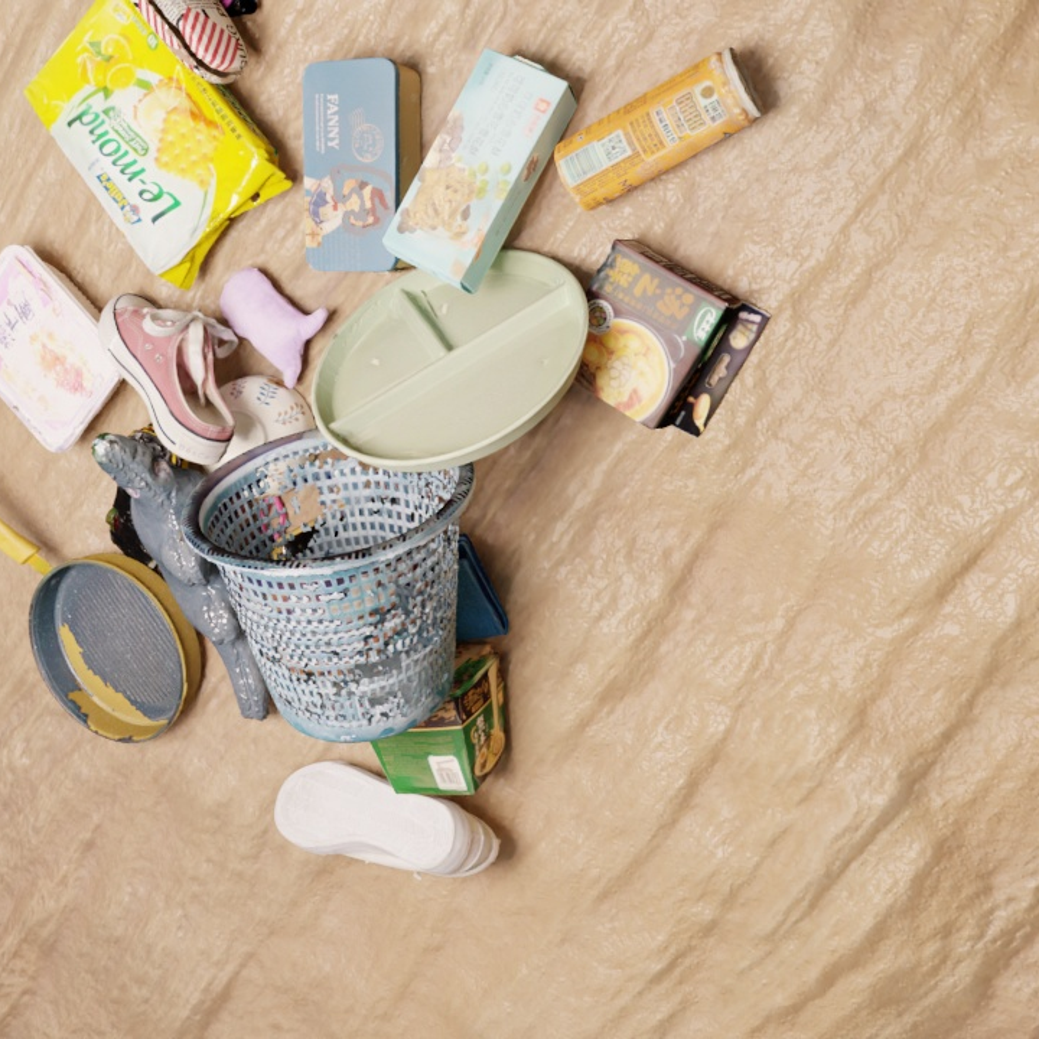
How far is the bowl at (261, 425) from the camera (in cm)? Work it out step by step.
Edge pixels: (212, 469), (313, 420)
Real span ≈ 10.1 cm
Apparent span = √((313 - 212)² + (469 - 420)²) = 112 px
Focal length ≈ 1320 px
Distance = focal length × real span / apparent span = 1320 × 10.1 / 112 = 119.0 cm
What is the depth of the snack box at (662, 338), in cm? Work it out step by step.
Edge pixels: (587, 290), (739, 373)
Real span ≈ 13.4 cm
Apparent span = √((739 - 587)² + (373 - 290)²) = 173 px
Distance = focal length × real span / apparent span = 1320 × 13.4 / 173 = 102.2 cm
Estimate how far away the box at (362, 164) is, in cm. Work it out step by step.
Edge pixels: (362, 58), (362, 272)
Real span ≈ 17.7 cm
Apparent span = 272 - 58 = 214 px
Distance = focal length × real span / apparent span = 1320 × 17.7 / 214 = 109.2 cm
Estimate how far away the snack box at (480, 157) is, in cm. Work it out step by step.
Edge pixels: (539, 64), (425, 272)
Real span ≈ 18.5 cm
Apparent span = √((539 - 425)² + (272 - 64)²) = 237 px
Distance = focal length × real span / apparent span = 1320 × 18.5 / 237 = 103.0 cm
